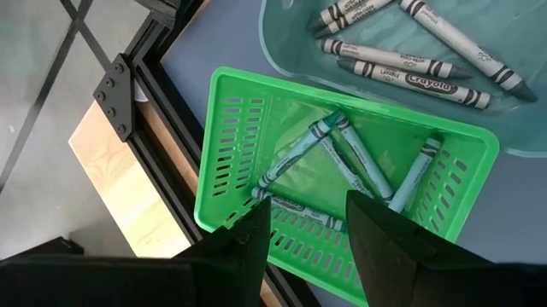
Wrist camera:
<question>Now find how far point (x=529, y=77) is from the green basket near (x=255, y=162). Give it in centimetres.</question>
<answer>17.9</answer>
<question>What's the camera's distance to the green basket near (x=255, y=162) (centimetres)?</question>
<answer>22.8</answer>
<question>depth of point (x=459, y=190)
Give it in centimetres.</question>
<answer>13.2</answer>
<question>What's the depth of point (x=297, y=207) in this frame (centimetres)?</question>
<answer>21.8</answer>
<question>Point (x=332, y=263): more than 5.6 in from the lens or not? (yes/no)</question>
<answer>yes</answer>
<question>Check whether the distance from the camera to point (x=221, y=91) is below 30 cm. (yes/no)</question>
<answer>yes</answer>
